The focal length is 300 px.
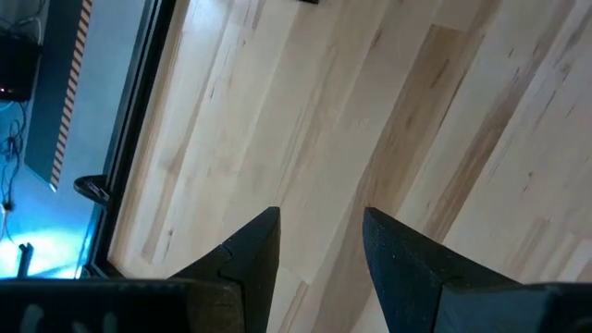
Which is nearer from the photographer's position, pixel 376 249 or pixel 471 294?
pixel 471 294

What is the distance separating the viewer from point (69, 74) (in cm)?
198.9

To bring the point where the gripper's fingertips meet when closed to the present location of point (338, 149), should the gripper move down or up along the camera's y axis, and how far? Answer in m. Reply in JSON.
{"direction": "up", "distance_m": 0.039}

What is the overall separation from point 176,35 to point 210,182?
0.664 ft

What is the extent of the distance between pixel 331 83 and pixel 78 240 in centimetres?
238.7

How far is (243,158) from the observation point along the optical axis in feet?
1.16

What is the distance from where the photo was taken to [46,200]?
86.17 inches

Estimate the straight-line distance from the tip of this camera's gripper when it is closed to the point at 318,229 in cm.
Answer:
20.7

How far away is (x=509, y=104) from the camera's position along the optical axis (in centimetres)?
23.4

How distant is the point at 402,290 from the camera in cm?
7.5

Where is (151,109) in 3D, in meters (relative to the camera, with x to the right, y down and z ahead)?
(-0.208, -0.085, 0.422)

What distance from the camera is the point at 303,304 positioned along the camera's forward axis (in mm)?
321

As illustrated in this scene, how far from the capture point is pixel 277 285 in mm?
336

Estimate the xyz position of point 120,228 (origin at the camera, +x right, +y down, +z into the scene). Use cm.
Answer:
(-27.5, 9.2, 46.1)

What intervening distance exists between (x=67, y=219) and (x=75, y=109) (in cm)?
76.7

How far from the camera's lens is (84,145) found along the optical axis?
1948 mm

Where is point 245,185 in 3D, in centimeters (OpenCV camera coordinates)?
(-6.2, 1.9, 35.2)

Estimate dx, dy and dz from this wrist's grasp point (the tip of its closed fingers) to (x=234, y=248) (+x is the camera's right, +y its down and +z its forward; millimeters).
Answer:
(-26, 0, -37)

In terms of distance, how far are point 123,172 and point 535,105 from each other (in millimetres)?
497

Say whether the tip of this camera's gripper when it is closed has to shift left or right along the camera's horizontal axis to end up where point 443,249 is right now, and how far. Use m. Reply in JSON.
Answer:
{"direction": "right", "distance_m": 0.026}

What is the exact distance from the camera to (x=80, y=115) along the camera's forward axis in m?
1.96

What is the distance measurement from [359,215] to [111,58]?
80.71 inches

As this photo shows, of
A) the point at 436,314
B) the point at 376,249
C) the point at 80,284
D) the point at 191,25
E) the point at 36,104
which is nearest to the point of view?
the point at 80,284

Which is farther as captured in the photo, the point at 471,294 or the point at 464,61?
the point at 464,61

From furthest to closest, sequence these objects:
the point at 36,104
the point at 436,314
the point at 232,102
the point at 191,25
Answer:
the point at 36,104 → the point at 191,25 → the point at 232,102 → the point at 436,314

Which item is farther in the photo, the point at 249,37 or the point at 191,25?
the point at 191,25

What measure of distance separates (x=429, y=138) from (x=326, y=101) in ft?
0.34
